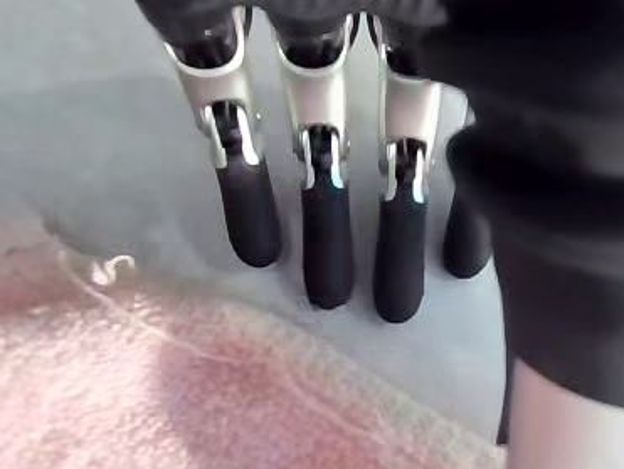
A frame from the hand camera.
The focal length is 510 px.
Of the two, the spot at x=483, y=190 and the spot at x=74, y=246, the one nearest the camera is the spot at x=483, y=190.
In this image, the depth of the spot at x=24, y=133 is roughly 157 millimeters.
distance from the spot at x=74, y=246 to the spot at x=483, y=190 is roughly 118 millimeters
